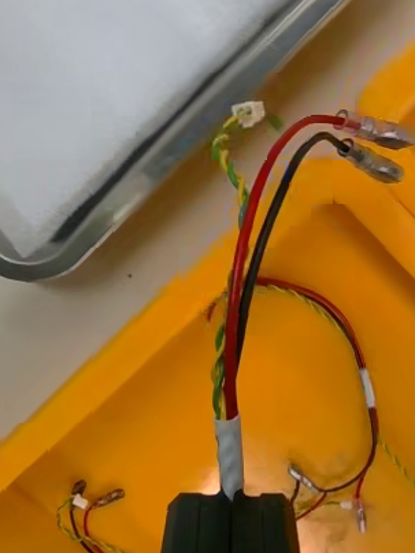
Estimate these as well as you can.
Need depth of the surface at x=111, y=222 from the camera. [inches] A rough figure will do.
10 inches
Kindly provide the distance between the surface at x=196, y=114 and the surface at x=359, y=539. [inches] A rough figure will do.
11 inches
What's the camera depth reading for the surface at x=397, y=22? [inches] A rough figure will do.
9 inches
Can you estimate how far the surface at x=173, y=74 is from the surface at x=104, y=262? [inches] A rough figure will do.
4 inches
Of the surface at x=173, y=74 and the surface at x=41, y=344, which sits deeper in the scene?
The surface at x=41, y=344
